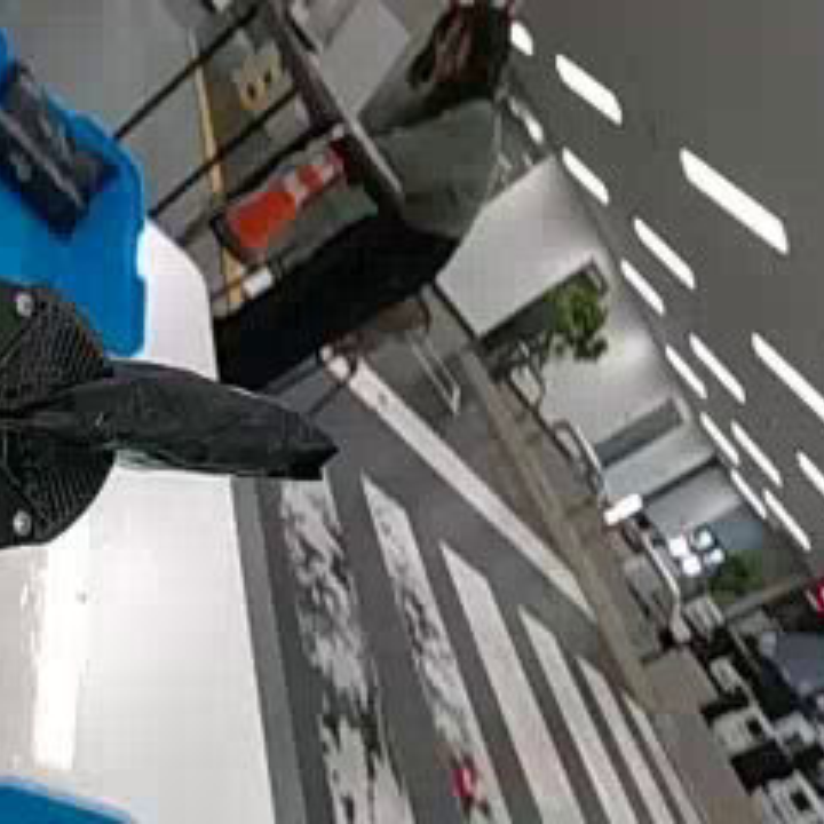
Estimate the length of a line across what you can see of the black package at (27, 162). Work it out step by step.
Real size: about 7.1 cm
Endpoints: (8, 182), (64, 126)
Size in pixels = sqrt((64 - 8)^2 + (182 - 126)^2) = 79 px
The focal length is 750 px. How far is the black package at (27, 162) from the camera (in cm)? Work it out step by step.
Distance from the camera = focal length * real size / size in pixels = 750 * 7.1 / 79 = 67.4 cm
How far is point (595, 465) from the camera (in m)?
7.49
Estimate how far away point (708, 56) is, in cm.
405.7
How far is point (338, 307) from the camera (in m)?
2.34
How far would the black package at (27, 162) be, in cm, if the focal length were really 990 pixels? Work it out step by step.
Distance from the camera = focal length * real size / size in pixels = 990 * 7.1 / 79 = 89.0 cm
